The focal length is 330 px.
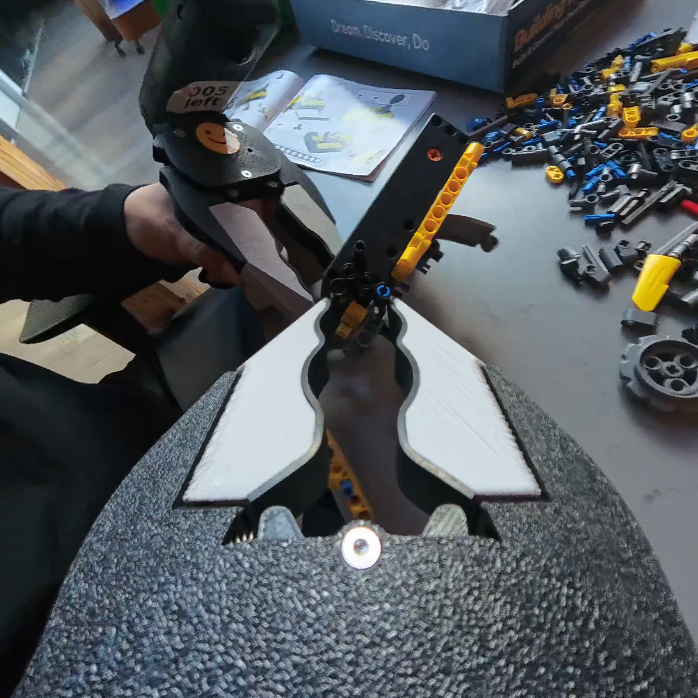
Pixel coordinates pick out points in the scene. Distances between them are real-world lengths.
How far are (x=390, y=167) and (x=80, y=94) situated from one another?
444.5cm

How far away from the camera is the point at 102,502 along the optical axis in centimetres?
23.9

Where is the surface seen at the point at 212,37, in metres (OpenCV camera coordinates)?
(-0.064, -0.148, 0.153)

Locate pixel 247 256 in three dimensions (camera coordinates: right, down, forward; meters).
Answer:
(-0.058, -0.055, 0.194)

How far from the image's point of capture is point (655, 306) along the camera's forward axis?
176mm

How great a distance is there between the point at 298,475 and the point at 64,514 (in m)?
0.243

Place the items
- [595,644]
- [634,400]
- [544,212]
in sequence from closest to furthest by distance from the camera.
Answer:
[595,644]
[634,400]
[544,212]

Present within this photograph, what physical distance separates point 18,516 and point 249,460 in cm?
23.4

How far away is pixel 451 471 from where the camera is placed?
0.068m

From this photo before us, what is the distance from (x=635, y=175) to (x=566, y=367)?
146mm

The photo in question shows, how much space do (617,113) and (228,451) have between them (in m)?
0.337

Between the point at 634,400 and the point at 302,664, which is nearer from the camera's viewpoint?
the point at 302,664

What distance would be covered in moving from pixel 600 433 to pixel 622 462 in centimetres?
1.5

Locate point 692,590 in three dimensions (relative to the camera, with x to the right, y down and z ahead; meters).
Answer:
(0.140, 0.098, 0.131)

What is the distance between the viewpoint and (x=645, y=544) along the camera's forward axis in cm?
5.5

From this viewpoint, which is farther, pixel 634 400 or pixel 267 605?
pixel 634 400

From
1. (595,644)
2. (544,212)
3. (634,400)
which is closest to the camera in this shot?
(595,644)

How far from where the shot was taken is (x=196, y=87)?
0.607 ft

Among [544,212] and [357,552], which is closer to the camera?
[357,552]

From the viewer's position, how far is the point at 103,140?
8.147ft

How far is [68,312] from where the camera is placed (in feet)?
1.344

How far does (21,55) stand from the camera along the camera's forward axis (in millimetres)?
4318

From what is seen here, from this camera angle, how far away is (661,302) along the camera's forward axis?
0.176 metres
